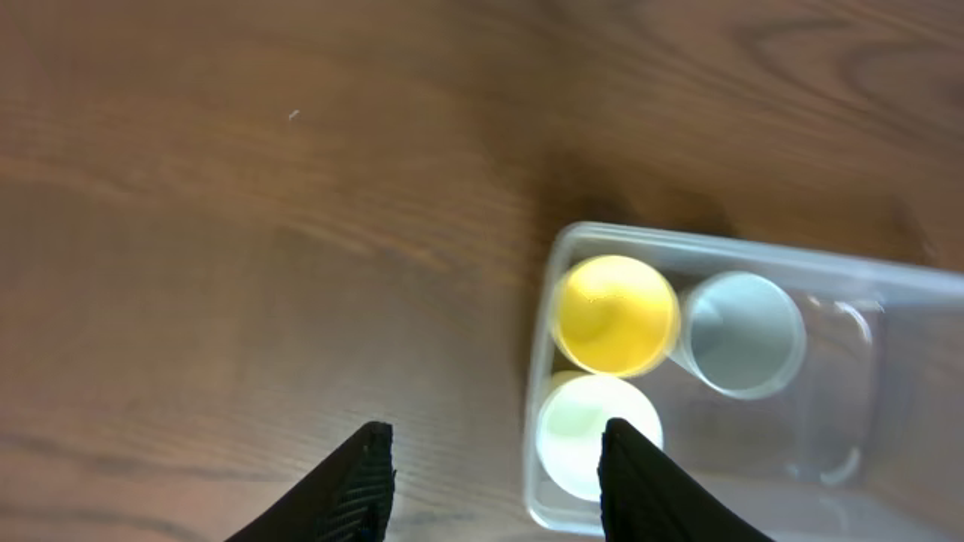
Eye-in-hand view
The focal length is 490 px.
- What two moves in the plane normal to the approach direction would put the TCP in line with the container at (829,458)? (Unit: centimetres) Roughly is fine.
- Right 29 centimetres / down 24 centimetres.
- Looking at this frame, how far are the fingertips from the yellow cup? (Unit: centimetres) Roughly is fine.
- 30 centimetres.
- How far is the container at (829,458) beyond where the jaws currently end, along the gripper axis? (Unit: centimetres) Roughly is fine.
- 22 centimetres.
